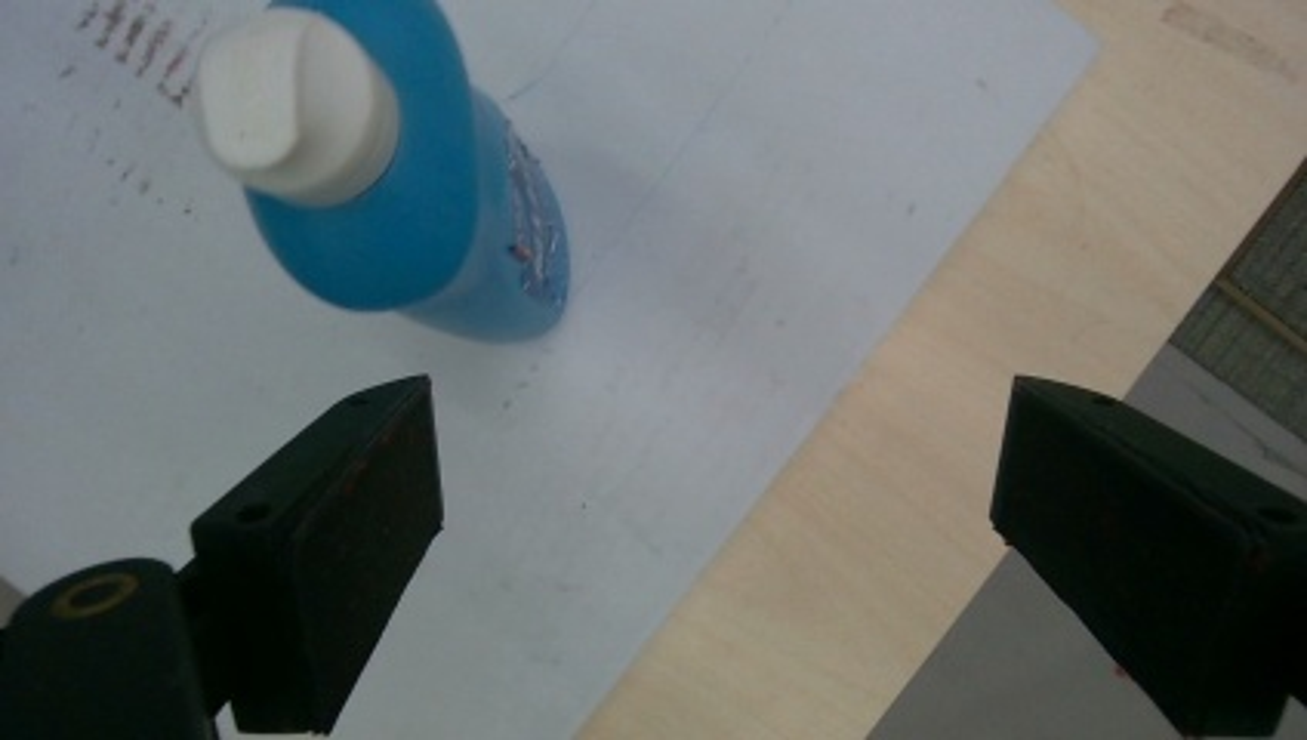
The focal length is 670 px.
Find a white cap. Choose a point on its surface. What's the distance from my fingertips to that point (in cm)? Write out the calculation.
Where the fingertips would meet: at (705, 420), depth ≈ 11.2 cm
White cap: at (297, 109), depth ≈ 10.7 cm
Ahead = object depth - fingertip depth = 10.7 - 11.2 = -0.5 cm
Right of the fingertips ≈ -6.6 cm
Down from the fingertips ≈ -5.0 cm
Distance = √(ahead² + right² + down²) = √((-0.5)² + (-6.6)² + (-5.0)²) = 8.3 cm
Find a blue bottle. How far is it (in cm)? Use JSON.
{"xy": [405, 211], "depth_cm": 13.8}
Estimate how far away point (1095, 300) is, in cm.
31.3
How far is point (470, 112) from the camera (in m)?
0.149
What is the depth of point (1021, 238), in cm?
31.1
